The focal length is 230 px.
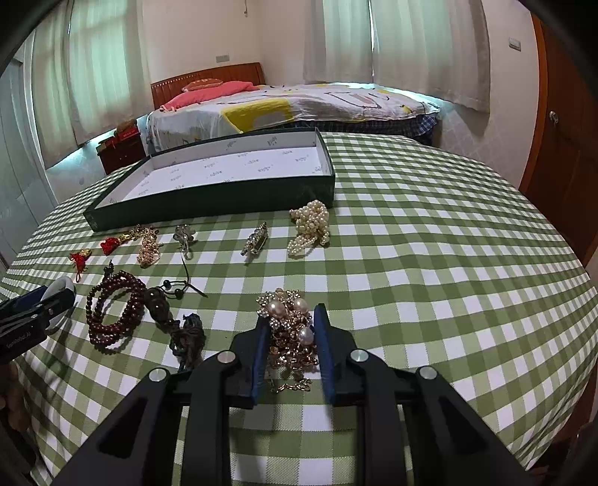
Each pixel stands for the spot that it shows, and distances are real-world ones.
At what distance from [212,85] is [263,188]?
7.685ft

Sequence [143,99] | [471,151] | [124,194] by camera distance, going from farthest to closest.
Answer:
[143,99], [471,151], [124,194]

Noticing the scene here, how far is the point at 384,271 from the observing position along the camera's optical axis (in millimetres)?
156

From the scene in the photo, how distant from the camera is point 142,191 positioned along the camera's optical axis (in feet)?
1.01

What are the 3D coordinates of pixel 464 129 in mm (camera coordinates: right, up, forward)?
(1169, 857, 1018)

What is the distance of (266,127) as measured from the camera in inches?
23.28

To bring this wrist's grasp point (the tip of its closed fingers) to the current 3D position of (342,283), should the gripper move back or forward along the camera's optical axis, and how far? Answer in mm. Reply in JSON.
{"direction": "forward", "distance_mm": 22}

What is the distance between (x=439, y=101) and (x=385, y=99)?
0.54 metres

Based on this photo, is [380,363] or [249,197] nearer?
[380,363]

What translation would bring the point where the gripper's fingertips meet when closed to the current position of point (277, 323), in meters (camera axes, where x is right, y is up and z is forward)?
(-0.008, 0.001, -0.008)

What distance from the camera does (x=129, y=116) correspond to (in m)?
1.57

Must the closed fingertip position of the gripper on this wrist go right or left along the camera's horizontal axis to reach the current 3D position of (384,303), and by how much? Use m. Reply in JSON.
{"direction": "right", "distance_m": 0.058}

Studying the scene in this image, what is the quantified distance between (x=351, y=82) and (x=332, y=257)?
6.371ft

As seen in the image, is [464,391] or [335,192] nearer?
[464,391]

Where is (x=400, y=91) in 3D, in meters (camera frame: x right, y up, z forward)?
(0.795, 1.195, 1.185)

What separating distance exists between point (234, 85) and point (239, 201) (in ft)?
7.67

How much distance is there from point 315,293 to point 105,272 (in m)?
0.20

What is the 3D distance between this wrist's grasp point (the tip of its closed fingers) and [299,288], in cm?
2.8

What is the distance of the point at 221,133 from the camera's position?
537 mm

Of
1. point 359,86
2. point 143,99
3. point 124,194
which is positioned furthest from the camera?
point 143,99

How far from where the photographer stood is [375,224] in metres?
0.20

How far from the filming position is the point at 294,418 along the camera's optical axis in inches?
3.57

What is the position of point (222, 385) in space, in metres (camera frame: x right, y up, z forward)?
(-0.021, -0.040, 0.061)

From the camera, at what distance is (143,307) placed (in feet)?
0.47

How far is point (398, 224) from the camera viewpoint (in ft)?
0.64

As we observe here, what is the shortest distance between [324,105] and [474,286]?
76.0cm

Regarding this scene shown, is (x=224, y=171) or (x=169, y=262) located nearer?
(x=169, y=262)
